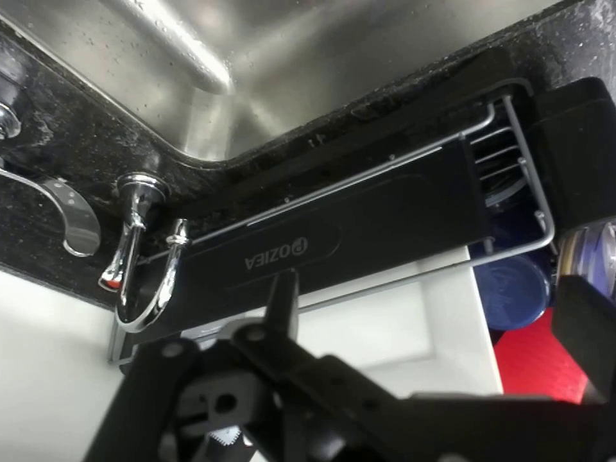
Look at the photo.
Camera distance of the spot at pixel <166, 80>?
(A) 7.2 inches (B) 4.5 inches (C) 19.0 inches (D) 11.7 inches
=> (C) 19.0 inches
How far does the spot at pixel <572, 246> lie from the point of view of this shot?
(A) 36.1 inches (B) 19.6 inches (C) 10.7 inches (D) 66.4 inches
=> (C) 10.7 inches
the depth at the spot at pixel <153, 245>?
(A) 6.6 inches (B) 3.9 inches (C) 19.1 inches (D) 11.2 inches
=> (C) 19.1 inches
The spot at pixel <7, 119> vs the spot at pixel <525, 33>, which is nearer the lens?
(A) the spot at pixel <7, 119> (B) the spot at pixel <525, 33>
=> (B) the spot at pixel <525, 33>
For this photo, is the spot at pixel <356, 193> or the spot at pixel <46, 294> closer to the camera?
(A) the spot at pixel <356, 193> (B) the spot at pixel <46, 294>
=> (A) the spot at pixel <356, 193>
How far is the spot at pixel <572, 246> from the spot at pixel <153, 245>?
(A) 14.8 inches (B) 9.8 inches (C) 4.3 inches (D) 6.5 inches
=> (A) 14.8 inches
